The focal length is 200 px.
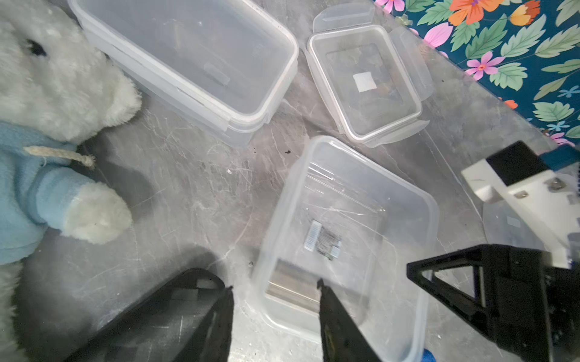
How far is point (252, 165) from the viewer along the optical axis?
25.2cm

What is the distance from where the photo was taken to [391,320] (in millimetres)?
266

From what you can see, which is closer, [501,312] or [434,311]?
[501,312]

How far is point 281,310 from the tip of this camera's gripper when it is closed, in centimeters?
15.8

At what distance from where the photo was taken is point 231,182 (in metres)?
0.241

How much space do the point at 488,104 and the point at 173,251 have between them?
0.635 meters

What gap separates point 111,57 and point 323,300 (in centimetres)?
24.1

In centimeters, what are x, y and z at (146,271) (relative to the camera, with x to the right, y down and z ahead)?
(-13.2, 8.2, 19.9)

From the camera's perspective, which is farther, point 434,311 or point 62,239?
point 434,311

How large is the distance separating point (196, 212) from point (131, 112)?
4.54 inches

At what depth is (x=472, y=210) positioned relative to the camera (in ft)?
1.161

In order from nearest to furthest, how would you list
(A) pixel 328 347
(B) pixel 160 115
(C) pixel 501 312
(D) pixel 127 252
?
(A) pixel 328 347 → (C) pixel 501 312 → (D) pixel 127 252 → (B) pixel 160 115

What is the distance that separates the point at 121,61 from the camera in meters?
0.175

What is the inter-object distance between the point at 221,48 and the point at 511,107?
0.672 m

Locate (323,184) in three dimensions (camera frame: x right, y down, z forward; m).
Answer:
(0.058, 0.003, 0.276)

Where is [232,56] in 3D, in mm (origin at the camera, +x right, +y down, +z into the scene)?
(-66, -160, 274)

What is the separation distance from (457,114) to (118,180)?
1.829 ft

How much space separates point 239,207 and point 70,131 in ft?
0.529

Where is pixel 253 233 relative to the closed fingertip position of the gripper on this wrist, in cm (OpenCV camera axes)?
(-3.2, 0.6, 14.1)

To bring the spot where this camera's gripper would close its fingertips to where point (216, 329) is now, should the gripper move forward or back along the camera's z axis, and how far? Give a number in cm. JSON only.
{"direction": "back", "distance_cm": 2.4}

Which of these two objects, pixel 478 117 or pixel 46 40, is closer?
pixel 46 40

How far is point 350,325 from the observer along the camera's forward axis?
6.9 centimetres

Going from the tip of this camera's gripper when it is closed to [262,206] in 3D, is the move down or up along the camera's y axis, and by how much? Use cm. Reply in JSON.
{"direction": "up", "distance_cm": 2.3}

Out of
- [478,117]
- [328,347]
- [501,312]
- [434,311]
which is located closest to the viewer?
[328,347]

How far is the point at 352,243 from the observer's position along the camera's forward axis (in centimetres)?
27.1

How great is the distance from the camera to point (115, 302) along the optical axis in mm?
188

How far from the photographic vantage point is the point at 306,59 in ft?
1.020
